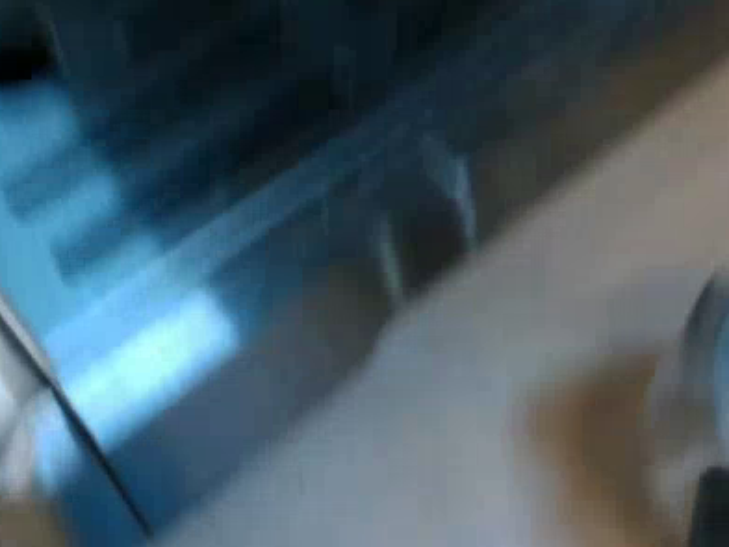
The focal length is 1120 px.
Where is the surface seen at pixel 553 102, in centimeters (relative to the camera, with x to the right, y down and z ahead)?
(3.8, -3.4, 23.1)

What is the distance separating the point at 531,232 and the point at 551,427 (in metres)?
0.05

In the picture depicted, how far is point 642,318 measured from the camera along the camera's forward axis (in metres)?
0.27

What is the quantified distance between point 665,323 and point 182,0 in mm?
133

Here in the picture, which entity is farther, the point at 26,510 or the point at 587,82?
the point at 587,82

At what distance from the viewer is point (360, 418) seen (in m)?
0.25

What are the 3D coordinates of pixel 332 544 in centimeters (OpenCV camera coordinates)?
(-0.7, 5.8, 24.1)

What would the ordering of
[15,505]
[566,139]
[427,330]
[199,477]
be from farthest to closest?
[427,330], [566,139], [199,477], [15,505]

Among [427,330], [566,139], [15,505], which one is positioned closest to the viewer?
[15,505]

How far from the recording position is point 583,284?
0.27 m

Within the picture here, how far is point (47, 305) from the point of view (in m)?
0.20

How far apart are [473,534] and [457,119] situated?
0.09 m

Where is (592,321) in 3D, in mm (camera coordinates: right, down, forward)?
(54, 11, 268)

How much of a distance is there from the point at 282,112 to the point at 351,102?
0.01 metres

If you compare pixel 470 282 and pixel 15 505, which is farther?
pixel 470 282

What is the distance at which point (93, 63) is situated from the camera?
0.22 meters

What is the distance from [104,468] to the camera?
0.644ft

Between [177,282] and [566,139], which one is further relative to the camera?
[566,139]

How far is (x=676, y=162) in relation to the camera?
0.29 metres

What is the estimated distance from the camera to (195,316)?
201 mm

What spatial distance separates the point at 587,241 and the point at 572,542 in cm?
7.4

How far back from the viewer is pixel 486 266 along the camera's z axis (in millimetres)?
272

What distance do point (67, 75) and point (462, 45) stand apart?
7.8cm
